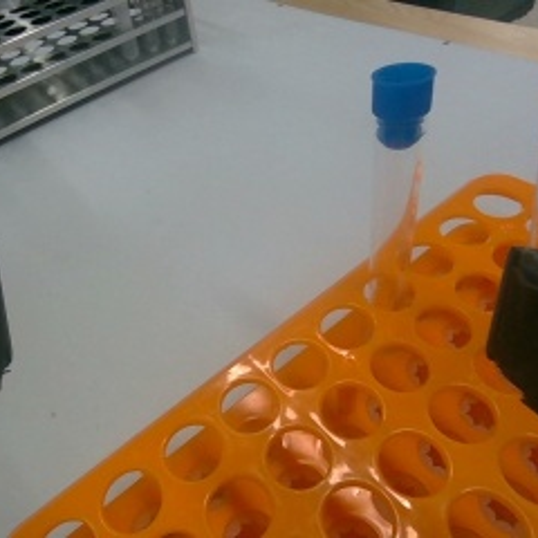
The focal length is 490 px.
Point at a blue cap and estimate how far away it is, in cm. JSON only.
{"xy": [402, 81], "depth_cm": 12.7}
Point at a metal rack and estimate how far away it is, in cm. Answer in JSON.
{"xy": [16, 61], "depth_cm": 40.3}
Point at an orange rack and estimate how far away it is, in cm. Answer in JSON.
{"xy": [362, 433], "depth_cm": 14.8}
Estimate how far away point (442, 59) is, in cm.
38.6
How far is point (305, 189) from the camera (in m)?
0.303
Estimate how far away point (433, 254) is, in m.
0.188
